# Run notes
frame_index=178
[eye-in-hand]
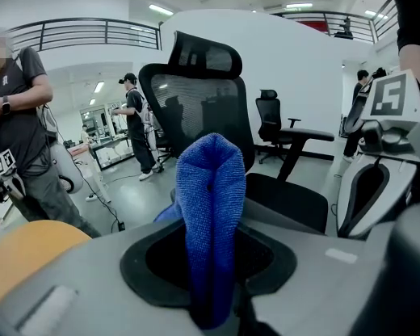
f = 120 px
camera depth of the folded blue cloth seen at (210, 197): 0.09 metres.
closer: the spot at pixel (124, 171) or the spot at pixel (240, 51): The spot at pixel (240, 51).
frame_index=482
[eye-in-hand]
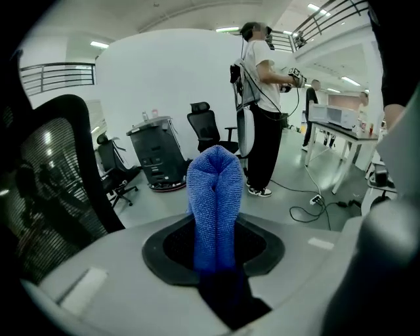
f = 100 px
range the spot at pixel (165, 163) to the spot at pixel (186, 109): 0.99 metres.
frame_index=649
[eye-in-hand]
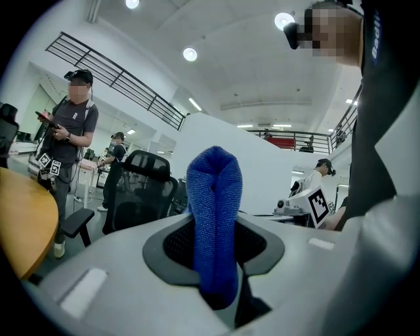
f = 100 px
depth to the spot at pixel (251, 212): 1.94 metres.
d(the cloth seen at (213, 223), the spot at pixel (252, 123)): 7.75 metres.
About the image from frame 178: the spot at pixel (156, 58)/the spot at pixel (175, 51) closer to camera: The spot at pixel (175, 51).
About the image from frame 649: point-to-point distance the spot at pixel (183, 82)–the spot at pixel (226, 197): 5.21 metres.
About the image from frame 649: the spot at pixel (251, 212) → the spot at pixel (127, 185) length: 2.17 metres.
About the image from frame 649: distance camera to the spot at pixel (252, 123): 6.56 metres.
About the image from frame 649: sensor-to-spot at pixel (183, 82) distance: 3.55 metres.
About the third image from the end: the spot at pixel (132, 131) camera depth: 1.47 metres.
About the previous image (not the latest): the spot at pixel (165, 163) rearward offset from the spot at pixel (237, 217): 1.19 metres.
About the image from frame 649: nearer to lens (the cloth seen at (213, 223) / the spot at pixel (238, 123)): The cloth seen at (213, 223).
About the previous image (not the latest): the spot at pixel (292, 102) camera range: 2.66 metres.
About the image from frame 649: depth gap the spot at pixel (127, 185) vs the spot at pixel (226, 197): 0.47 metres.
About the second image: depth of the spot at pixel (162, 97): 1.41 metres.
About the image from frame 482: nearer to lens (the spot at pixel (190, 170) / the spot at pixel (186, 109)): The spot at pixel (190, 170).
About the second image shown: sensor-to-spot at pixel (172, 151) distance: 1.32 metres.
